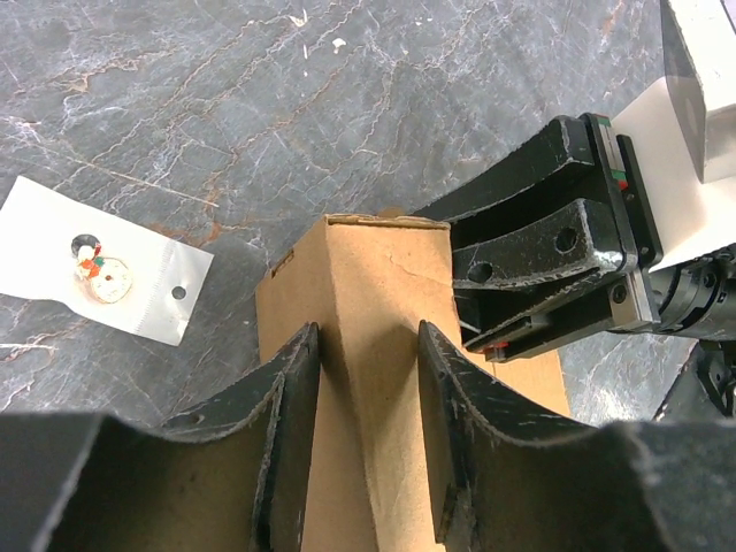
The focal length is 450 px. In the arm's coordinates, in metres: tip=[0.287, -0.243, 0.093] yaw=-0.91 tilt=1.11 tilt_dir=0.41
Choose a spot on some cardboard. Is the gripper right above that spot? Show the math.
Cardboard: pixel (363, 276)
Where the gripper would land: (292, 345)
Gap right in the image ≈ -0.004 m
Gap up in the image ≈ 0.018 m
Image right, in the arm's axes = (cos(yaw), sin(yaw)) = (cos(-0.91), sin(-0.91)) = (0.614, -0.790)
Image up, in the arm's axes = (-sin(yaw), cos(yaw)) = (0.790, 0.614)
Move = gap right · image right + gap up · image up = -0.004 · (0.614, -0.790) + 0.018 · (0.790, 0.614) = (0.012, 0.014) m
New position = tip + move = (0.287, -0.243) + (0.012, 0.014) = (0.299, -0.229) m
Length of the move = √(0.012² + 0.014²) = 0.018 m
Lined up (within 0.02 m)? 0.018 < 0.02, so yes
